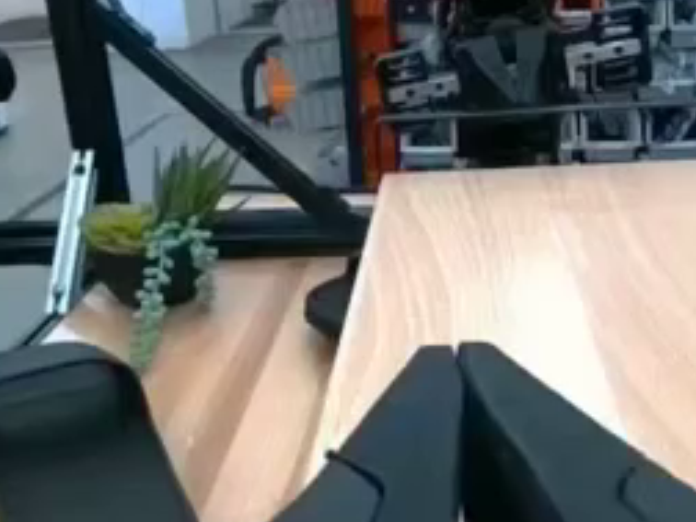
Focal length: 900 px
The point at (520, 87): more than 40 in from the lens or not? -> no
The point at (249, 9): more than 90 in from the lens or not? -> yes
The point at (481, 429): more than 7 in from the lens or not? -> no
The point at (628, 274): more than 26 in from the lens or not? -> no
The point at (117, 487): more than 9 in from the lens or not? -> yes
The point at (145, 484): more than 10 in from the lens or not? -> yes
